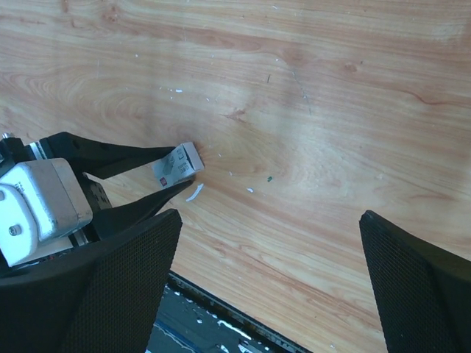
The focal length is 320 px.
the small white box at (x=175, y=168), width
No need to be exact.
Around 3 centimetres.
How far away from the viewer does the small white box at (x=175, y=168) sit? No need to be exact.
Around 32 centimetres.
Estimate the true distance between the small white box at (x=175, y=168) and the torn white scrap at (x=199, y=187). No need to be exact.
Around 3 centimetres.
